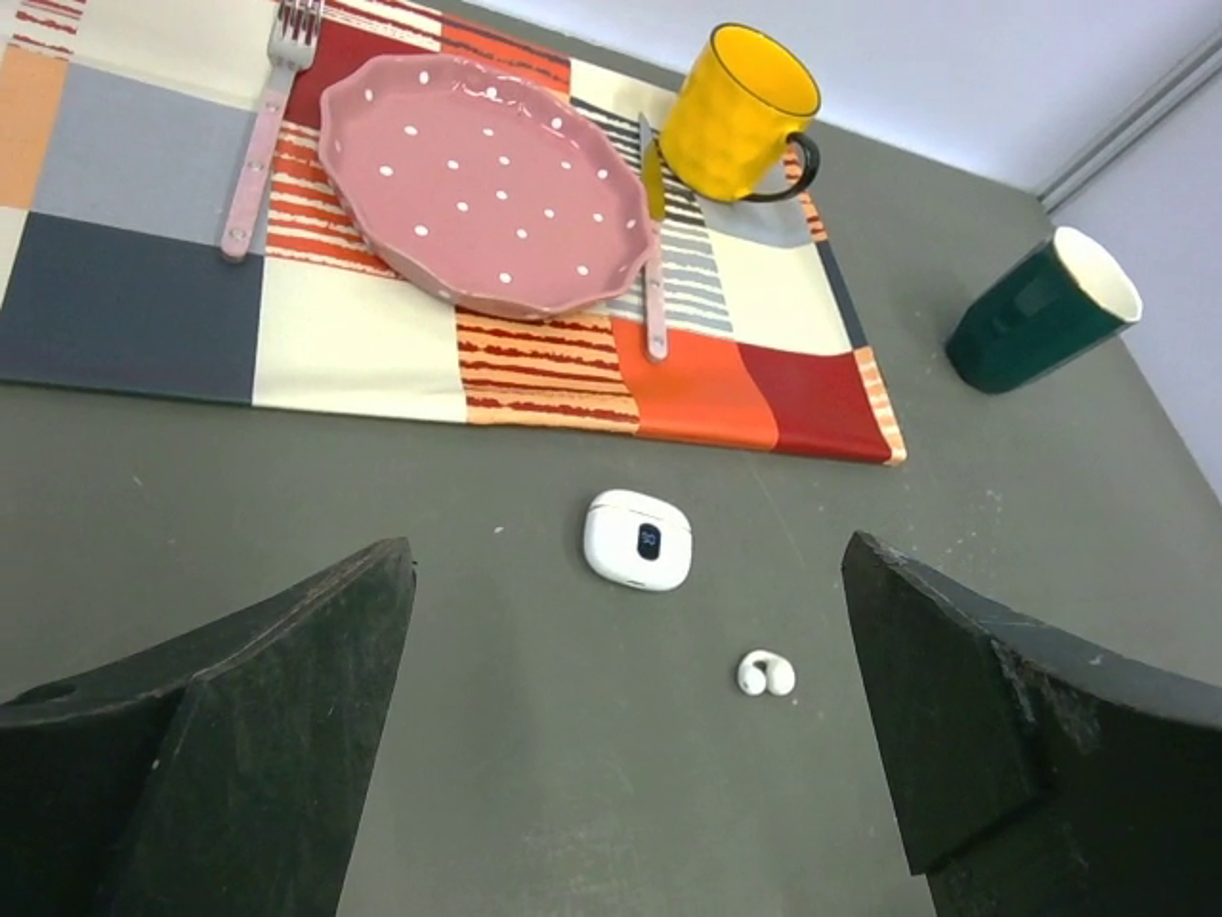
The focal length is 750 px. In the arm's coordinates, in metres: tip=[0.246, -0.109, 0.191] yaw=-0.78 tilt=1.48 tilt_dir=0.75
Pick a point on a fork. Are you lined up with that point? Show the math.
Fork: pixel (294, 27)
Going straight down, the gripper lands at: (424, 750)
Error right in the image ≈ -0.145 m
Error up in the image ≈ 0.383 m
Image right, in the arm's axes = (cos(yaw), sin(yaw)) = (cos(-0.78), sin(-0.78)) = (0.711, -0.703)
Image up, in the arm's axes = (-sin(yaw), cos(yaw)) = (0.703, 0.711)
Move = error right * image right + error up * image up = -0.145 * (0.711, -0.703) + 0.383 * (0.703, 0.711) = (0.166, 0.374) m
New position = tip + move = (0.246, -0.109) + (0.166, 0.374) = (0.412, 0.265) m
Length of the move = sqrt(0.166^2 + 0.374^2) = 0.409 m
Lined up (within 0.02 m)? 0.409 >= 0.02, so no
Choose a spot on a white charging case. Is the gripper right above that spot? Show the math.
White charging case: pixel (638, 539)
Going straight down, the gripper lands at: (424, 750)
Error right in the image ≈ 0.078 m
Error up in the image ≈ 0.097 m
Image right, in the arm's axes = (cos(yaw), sin(yaw)) = (cos(-0.78), sin(-0.78)) = (0.711, -0.703)
Image up, in the arm's axes = (-sin(yaw), cos(yaw)) = (0.703, 0.711)
Move = error right * image right + error up * image up = 0.078 * (0.711, -0.703) + 0.097 * (0.703, 0.711) = (0.124, 0.014) m
New position = tip + move = (0.246, -0.109) + (0.124, 0.014) = (0.370, -0.095) m
Length of the move = sqrt(0.124^2 + 0.014^2) = 0.125 m
Lined up (within 0.02 m)? 0.125 >= 0.02, so no
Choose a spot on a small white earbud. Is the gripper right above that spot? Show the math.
Small white earbud: pixel (760, 669)
Going straight down, the gripper lands at: (424, 750)
Error right in the image ≈ 0.157 m
Error up in the image ≈ 0.055 m
Image right, in the arm's axes = (cos(yaw), sin(yaw)) = (cos(-0.78), sin(-0.78)) = (0.711, -0.703)
Image up, in the arm's axes = (-sin(yaw), cos(yaw)) = (0.703, 0.711)
Move = error right * image right + error up * image up = 0.157 * (0.711, -0.703) + 0.055 * (0.703, 0.711) = (0.150, -0.071) m
New position = tip + move = (0.246, -0.109) + (0.150, -0.071) = (0.396, -0.180) m
Length of the move = sqrt(0.150^2 + (-0.071)^2) = 0.166 m
Lined up (within 0.02 m)? 0.166 >= 0.02, so no
